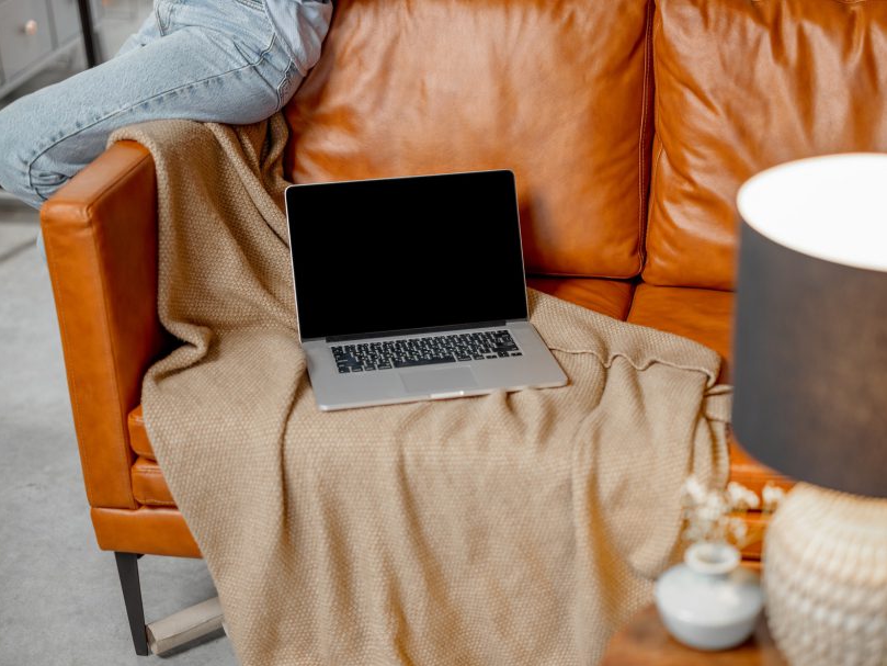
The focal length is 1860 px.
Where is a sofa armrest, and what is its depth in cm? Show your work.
Location: (104, 307)
Edge pixels: (104, 506), (114, 145)
Apparent size = sqrt((114 - 104)**2 + (506 - 145)**2) = 361 px
True size ~ 45.2 cm
Depth = focal length * true size / apparent size = 1860 * 45.2 / 361 = 232.9 cm
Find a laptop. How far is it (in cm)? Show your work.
Location: (413, 289)
Edge pixels: (290, 228), (566, 379)
Apparent size = sqrt((566 - 290)**2 + (379 - 228)**2) = 315 px
True size ~ 42.4 cm
Depth = focal length * true size / apparent size = 1860 * 42.4 / 315 = 250.4 cm
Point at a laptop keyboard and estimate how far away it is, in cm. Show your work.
Location: (424, 350)
Edge pixels: (332, 356), (514, 341)
Apparent size = sqrt((514 - 332)**2 + (356 - 341)**2) = 183 px
True size ~ 24.2 cm
Depth = focal length * true size / apparent size = 1860 * 24.2 / 183 = 246.0 cm
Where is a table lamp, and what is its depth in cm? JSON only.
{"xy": [886, 392], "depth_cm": 166.3}
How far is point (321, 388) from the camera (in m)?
2.35
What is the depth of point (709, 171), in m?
2.63
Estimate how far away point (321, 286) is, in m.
2.49
